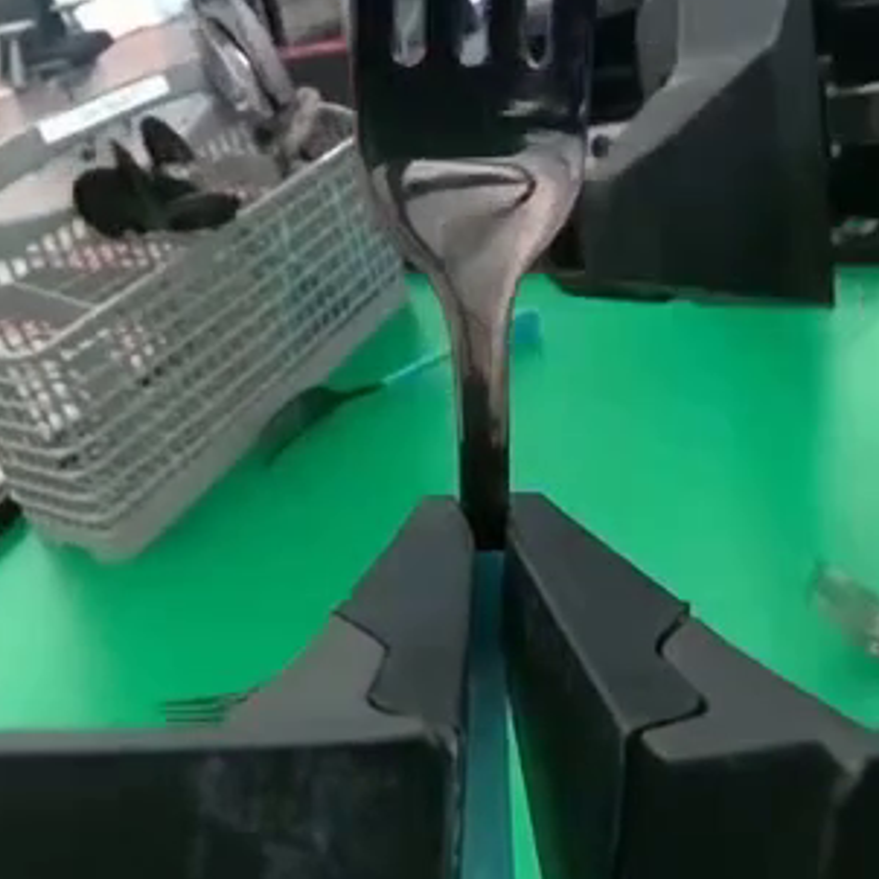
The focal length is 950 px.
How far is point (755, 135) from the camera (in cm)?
14.4
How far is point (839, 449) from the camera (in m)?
0.452
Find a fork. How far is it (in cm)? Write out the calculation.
Position in the image: (472, 126)
Edge pixels: (375, 198), (573, 202)
Span in pixels = sqrt((573 - 375)**2 + (202 - 198)**2) = 198 px
Physical span ~ 2.1 cm
Depth = focal length * physical span / span in pixels = 950 * 2.1 / 198 = 10.1 cm
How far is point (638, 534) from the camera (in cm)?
43.6
